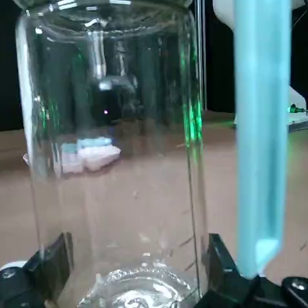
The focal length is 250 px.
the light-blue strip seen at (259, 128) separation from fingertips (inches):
4
